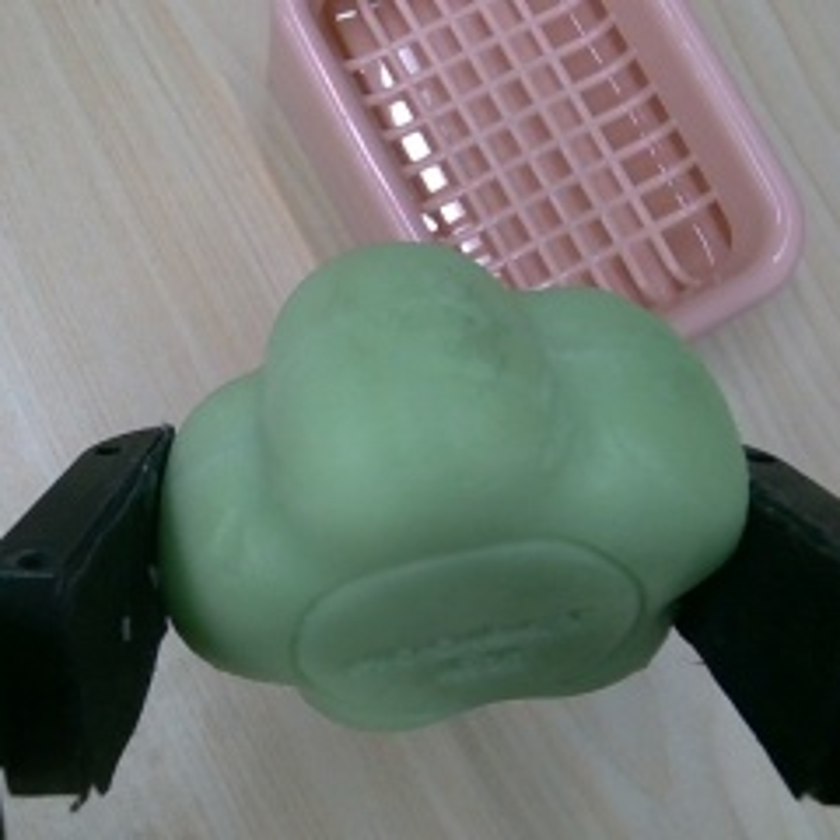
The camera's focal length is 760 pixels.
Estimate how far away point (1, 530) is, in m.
0.183
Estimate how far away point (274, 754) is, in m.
0.182
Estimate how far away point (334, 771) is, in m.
0.183
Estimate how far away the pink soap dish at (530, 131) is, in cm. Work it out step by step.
Actual span ≈ 10.3 cm
Edges: (320, 168), (778, 168)
Span in the image = 778 − 320 = 458 px
Depth = focal length × actual span ÷ span in the image = 760 × 10.3 ÷ 458 = 17.1 cm
